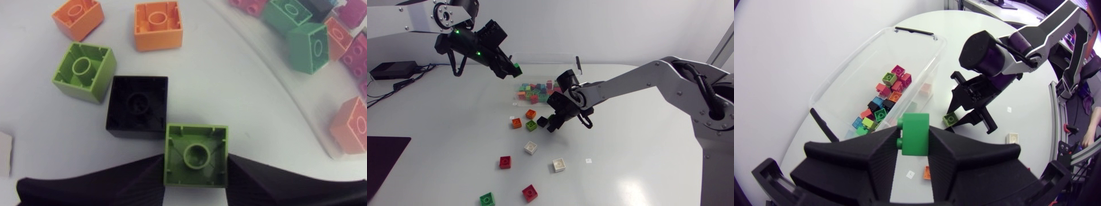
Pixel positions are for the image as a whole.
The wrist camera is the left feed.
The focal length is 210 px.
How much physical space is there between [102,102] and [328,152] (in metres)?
0.16

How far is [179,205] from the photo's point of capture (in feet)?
0.35

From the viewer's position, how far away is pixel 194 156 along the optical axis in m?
0.10

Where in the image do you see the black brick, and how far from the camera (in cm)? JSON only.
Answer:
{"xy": [137, 107], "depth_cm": 11.0}

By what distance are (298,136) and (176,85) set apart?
91 millimetres

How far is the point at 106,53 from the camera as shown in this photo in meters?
0.12

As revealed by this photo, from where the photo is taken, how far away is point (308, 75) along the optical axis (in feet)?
0.36

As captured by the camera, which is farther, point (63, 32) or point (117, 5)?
point (117, 5)

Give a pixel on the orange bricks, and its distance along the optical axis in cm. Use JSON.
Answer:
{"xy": [157, 26], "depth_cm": 13.1}

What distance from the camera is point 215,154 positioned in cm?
10.2

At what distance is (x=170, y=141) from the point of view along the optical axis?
101 millimetres

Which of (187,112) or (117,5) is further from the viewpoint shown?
(117,5)

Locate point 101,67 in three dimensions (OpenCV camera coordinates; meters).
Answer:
(-0.048, -0.021, 0.113)

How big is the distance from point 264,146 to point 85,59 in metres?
0.13

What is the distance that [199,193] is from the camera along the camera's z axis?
0.11 meters

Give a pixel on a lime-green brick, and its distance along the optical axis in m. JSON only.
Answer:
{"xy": [197, 155], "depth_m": 0.101}

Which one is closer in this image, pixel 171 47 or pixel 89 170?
pixel 89 170

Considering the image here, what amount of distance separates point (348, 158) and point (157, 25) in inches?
6.34

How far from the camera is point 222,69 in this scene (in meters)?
0.14

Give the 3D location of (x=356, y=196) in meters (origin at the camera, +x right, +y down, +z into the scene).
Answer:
(0.040, 0.022, 0.032)
